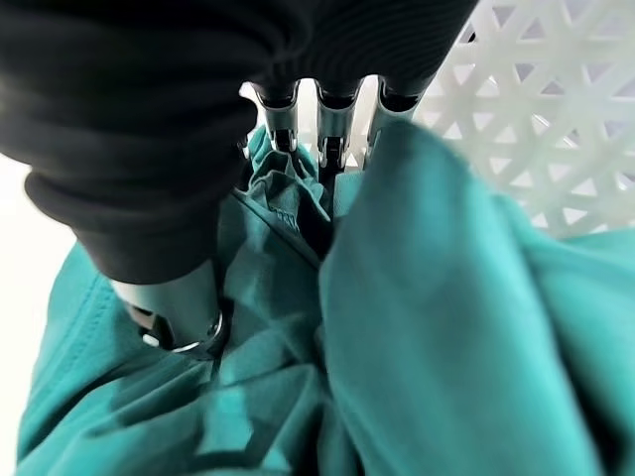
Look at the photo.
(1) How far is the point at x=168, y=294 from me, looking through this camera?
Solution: About 72 millimetres.
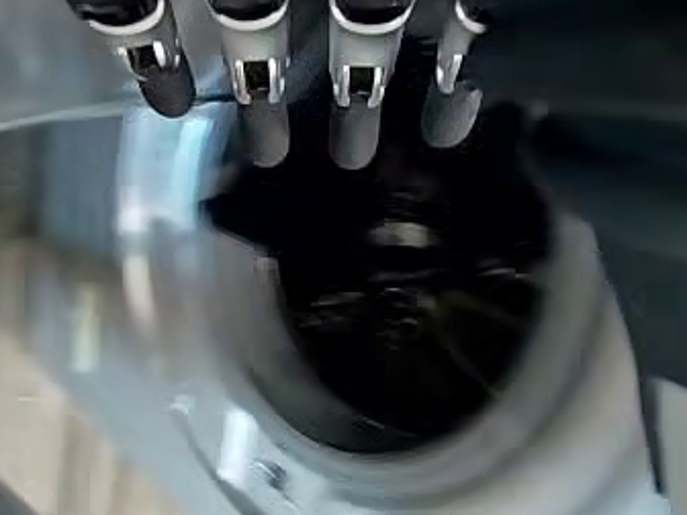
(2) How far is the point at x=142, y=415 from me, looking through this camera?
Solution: About 551 millimetres.
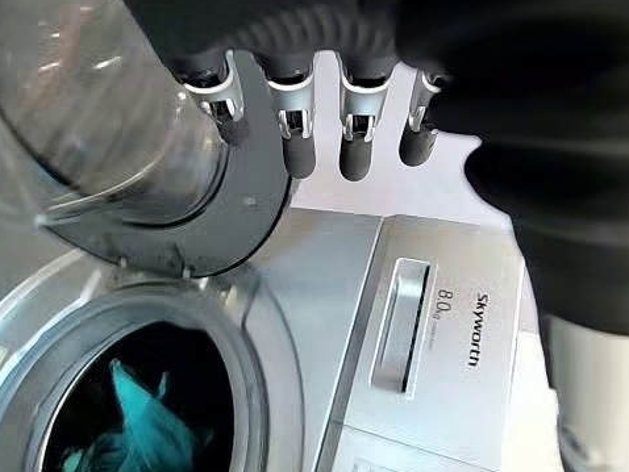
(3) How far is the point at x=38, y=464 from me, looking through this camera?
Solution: About 447 millimetres.
